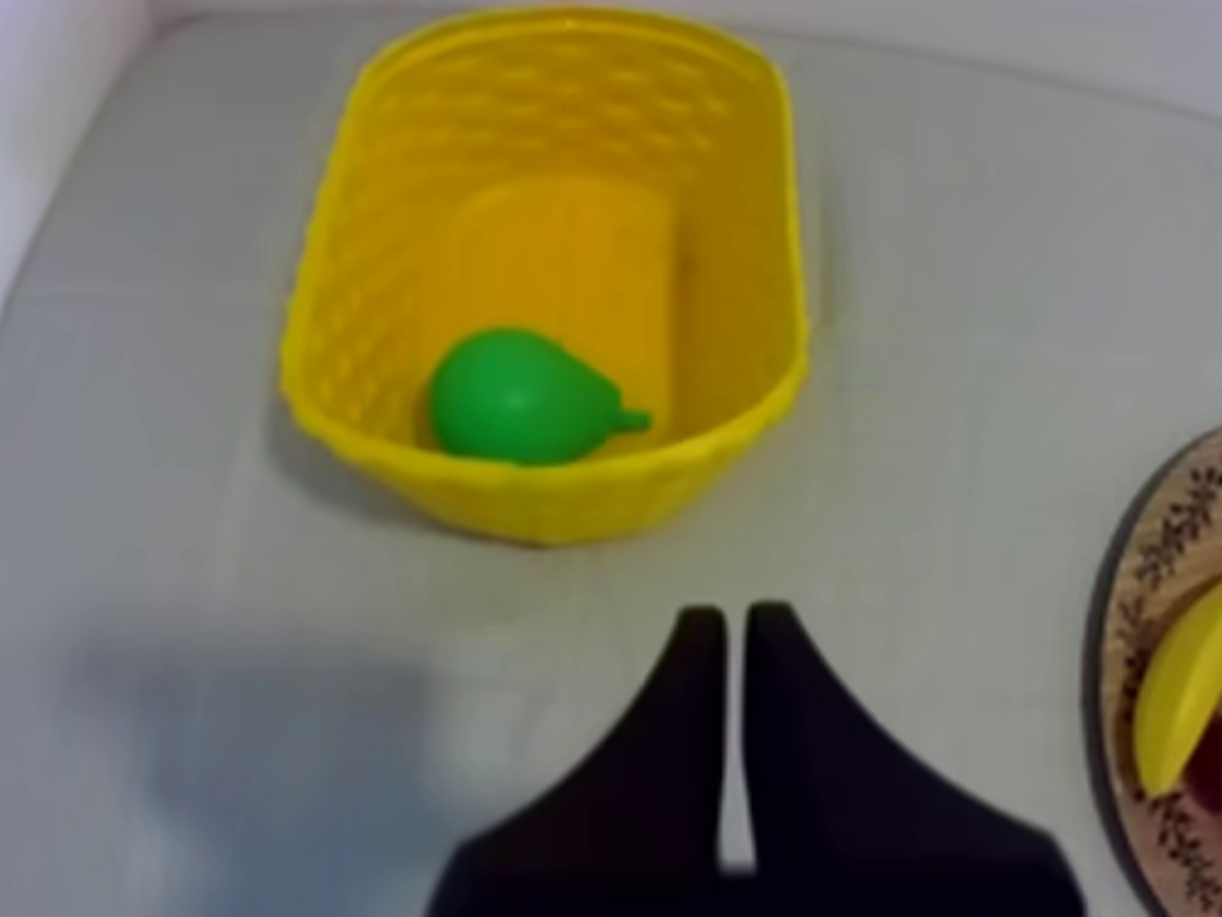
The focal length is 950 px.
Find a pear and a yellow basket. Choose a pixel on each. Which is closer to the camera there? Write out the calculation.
Pear: at (528, 403), depth ≈ 39.4 cm
Yellow basket: at (564, 501), depth ≈ 33.2 cm
Depths: 33.2 < 39.4
Answer: yellow basket
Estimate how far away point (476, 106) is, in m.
0.417
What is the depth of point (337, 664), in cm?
39.6
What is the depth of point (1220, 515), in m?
0.446
